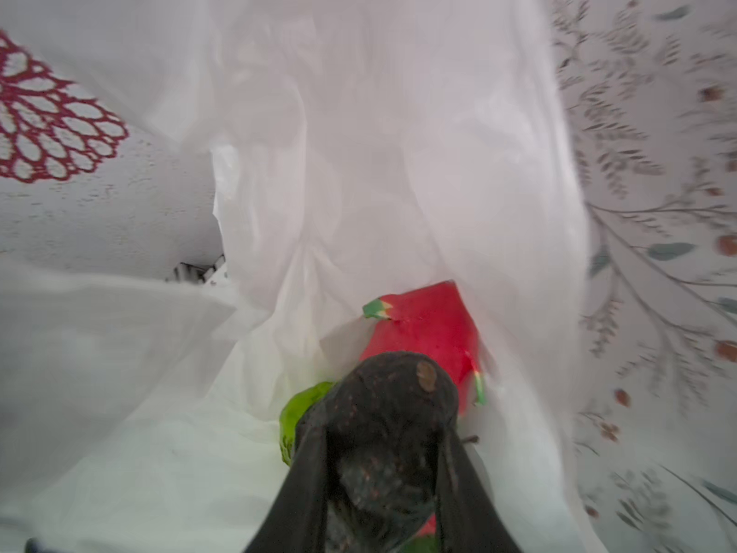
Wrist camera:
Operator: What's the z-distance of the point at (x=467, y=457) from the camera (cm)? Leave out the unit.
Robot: 7.9
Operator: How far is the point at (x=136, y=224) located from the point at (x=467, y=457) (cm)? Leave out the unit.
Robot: 59.2
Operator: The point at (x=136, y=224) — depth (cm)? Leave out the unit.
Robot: 50.7
